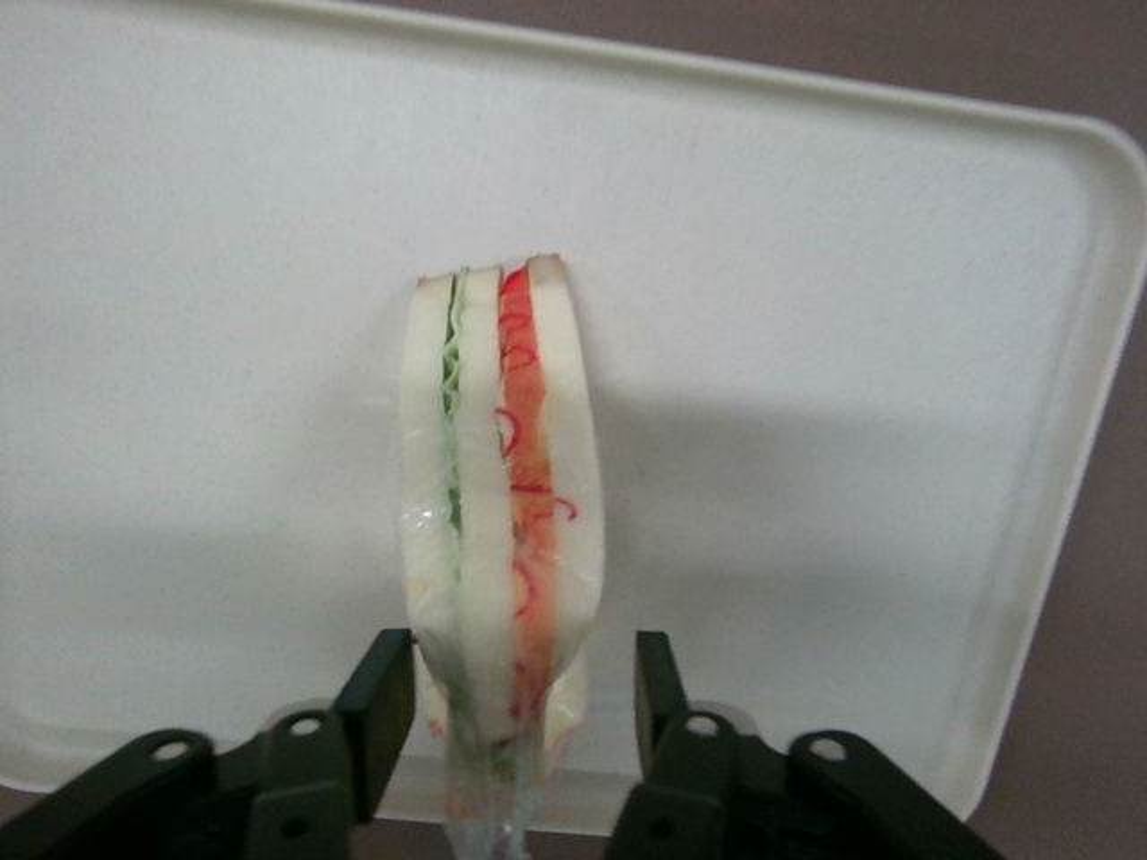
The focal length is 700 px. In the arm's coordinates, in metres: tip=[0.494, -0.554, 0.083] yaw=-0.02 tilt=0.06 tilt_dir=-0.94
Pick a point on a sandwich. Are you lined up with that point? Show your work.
Sandwich: at (504, 520)
Going straight down, the gripper lands at: (526, 661)
Offset right in the image ≈ -0.005 m
Offset up in the image ≈ 0.035 m
Image right, in the arm's axes = (cos(yaw), sin(yaw)) = (cos(-0.02), sin(-0.02)) = (1.000, -0.020)
Image up, in the arm's axes = (-sin(yaw), cos(yaw)) = (0.020, 1.000)
Move = offset right * image right + offset up * image up = -0.005 * (1.000, -0.020) + 0.035 * (0.020, 1.000) = (-0.004, 0.035) m
Goal = tip + move = (0.494, -0.554) + (-0.004, 0.035) = (0.490, -0.519) m
Distance to move = sqrt((-0.004)^2 + 0.035^2) = 0.035 m
Lined up (within 0.02 m)? 0.035 >= 0.02, so no
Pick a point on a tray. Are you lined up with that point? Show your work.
Tray: at (861, 325)
Going straight down, the gripper lands at: (526, 661)
Offset right in the image ≈ 0.109 m
Offset up in the image ≈ 0.074 m
Image right, in the arm's axes = (cos(yaw), sin(yaw)) = (cos(-0.02), sin(-0.02)) = (1.000, -0.020)
Image up, in the arm's axes = (-sin(yaw), cos(yaw)) = (0.020, 1.000)
Move = offset right * image right + offset up * image up = 0.109 * (1.000, -0.020) + 0.074 * (0.020, 1.000) = (0.110, 0.072) m
Goal = tip + move = (0.494, -0.554) + (0.110, 0.072) = (0.604, -0.482) m
Distance to move = sqrt(0.110^2 + 0.072^2) = 0.131 m
Lined up (within 0.02 m)? 0.131 >= 0.02, so no
